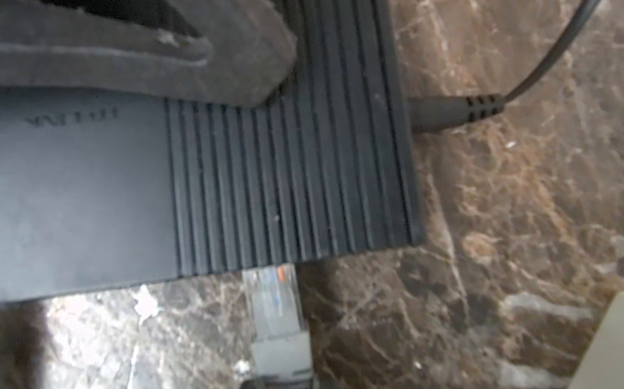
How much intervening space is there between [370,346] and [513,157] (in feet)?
0.202

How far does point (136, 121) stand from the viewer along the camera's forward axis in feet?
0.273

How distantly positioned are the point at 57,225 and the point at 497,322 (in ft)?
0.349

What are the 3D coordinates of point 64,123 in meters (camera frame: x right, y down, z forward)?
(-0.051, -0.014, 0.082)

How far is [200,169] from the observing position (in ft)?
0.276

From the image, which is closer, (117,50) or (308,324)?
(117,50)

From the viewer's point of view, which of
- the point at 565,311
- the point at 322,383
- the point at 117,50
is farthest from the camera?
the point at 565,311

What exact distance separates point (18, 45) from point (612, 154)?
0.142 m

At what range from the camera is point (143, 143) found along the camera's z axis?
0.083m

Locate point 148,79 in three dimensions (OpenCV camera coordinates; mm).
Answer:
(-31, -21, 76)

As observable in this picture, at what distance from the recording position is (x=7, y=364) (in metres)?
0.103

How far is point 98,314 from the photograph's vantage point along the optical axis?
0.106 meters

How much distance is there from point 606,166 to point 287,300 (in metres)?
0.094

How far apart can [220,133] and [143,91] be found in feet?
0.055

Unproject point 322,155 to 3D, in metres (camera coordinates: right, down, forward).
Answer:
(0.002, -0.008, 0.086)

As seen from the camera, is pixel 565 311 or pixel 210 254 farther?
pixel 565 311

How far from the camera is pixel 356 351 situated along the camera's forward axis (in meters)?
0.110

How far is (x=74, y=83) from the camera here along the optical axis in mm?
74

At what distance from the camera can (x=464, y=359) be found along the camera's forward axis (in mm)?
112

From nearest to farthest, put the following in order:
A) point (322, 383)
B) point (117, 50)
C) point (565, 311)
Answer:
1. point (117, 50)
2. point (322, 383)
3. point (565, 311)

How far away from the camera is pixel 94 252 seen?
80mm

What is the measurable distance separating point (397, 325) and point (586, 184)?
0.207ft

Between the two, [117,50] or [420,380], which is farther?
[420,380]
